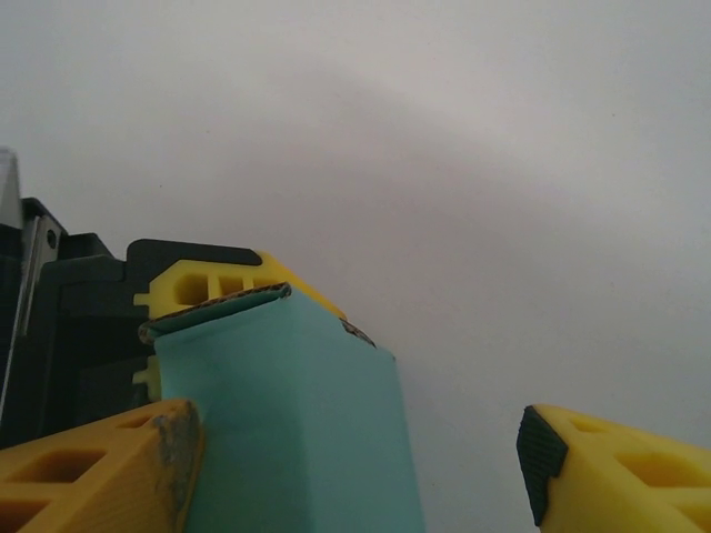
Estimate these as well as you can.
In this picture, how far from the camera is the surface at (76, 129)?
Approximately 12.8 inches

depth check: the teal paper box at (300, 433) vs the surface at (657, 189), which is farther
The surface at (657, 189)

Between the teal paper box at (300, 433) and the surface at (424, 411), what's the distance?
Approximately 3.9 inches

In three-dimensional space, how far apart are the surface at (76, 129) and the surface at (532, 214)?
Approximately 13.0 inches

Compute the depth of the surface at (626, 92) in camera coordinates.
Approximately 7.8 inches

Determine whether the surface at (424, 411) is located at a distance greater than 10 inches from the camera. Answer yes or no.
No

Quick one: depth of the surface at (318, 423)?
Approximately 3.7 inches

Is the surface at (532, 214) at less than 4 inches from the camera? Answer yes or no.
No

